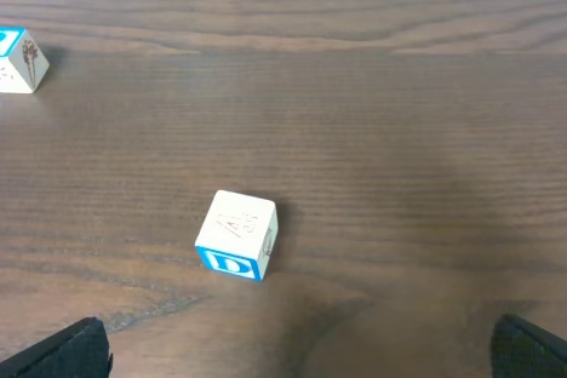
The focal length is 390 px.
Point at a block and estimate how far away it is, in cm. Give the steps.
Pixel: (239, 230)
Endpoints: (226, 272), (248, 197)
Size in pixels = √((248 - 226)² + (272 - 197)²) = 78 px
Physical size ≈ 3.9 cm
Distance from the camera = focal length · physical size / size in pixels = 390 · 3.9 / 78 = 19.5 cm
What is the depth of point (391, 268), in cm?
19.9
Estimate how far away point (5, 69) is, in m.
0.251
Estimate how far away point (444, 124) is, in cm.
24.7
